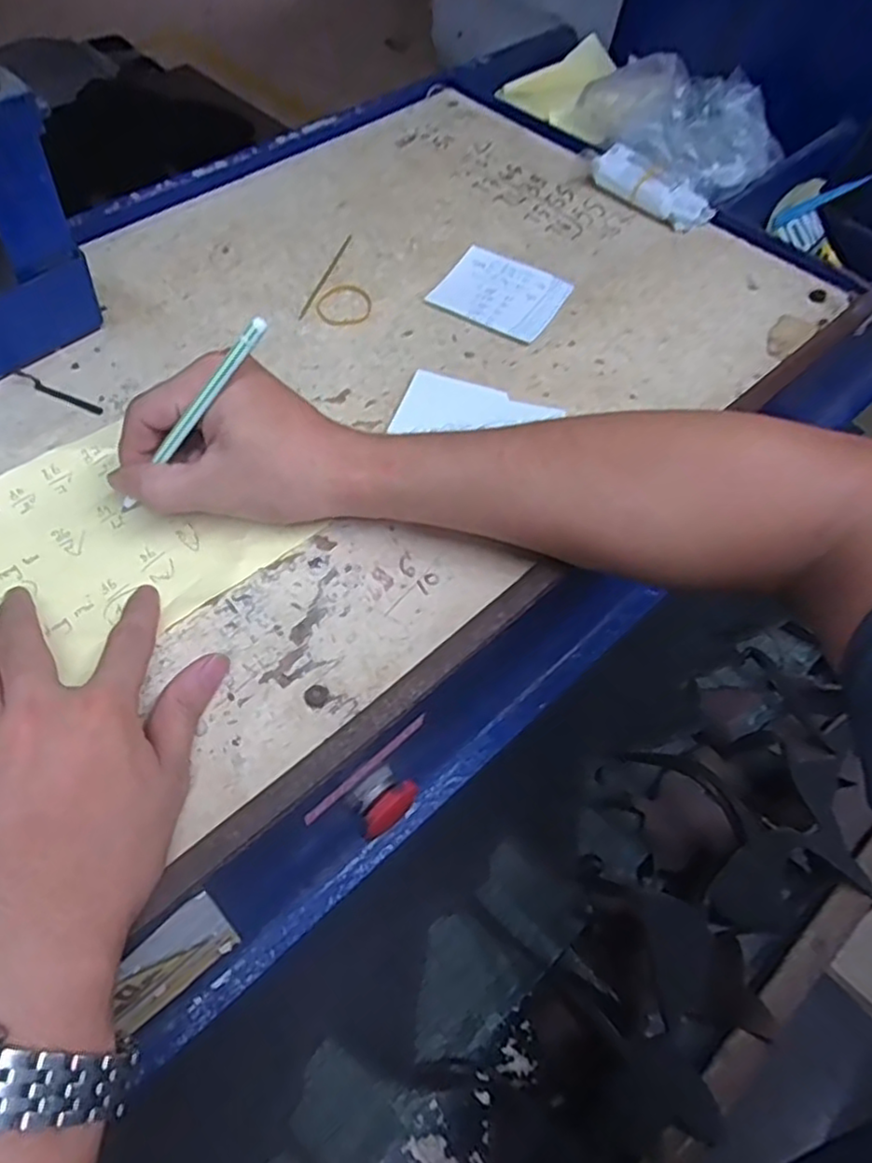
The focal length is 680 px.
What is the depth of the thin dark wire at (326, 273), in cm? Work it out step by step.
Endpoints: (351, 235), (299, 318)
Actual size ≈ 7.2 cm
Apparent size = sqrt((351 - 299)^2 + (318 - 235)^2) = 98 px
Distance = focal length * actual size / apparent size = 680 * 7.2 / 98 = 50.0 cm
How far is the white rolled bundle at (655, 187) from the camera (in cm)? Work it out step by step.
Endpoints: (595, 157), (706, 224)
Actual size ≈ 10.3 cm
Apparent size = sqrt((706 - 595)^2 + (224 - 157)^2) = 130 px
Distance = focal length * actual size / apparent size = 680 * 10.3 / 130 = 53.9 cm
